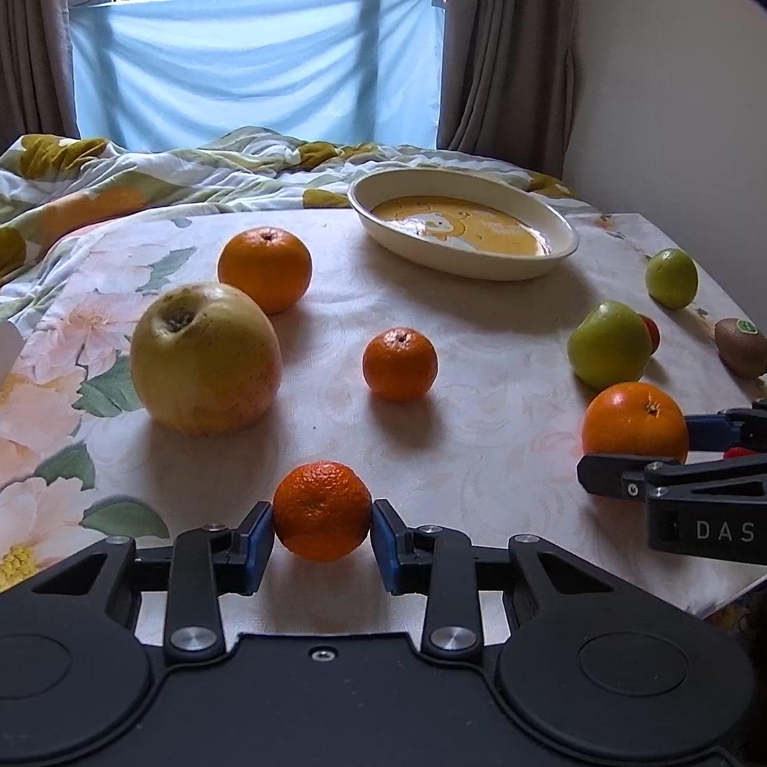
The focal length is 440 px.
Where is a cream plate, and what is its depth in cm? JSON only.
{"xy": [432, 251], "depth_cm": 27.4}
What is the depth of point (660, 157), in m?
0.731
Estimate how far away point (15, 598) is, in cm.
6.2
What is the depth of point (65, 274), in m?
0.632
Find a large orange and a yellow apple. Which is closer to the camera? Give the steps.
Large orange: at (321, 501), depth ≈ 13.5 cm
Yellow apple: at (206, 363), depth ≈ 17.0 cm
Comparison: 13.5 < 17.0
Closer: large orange
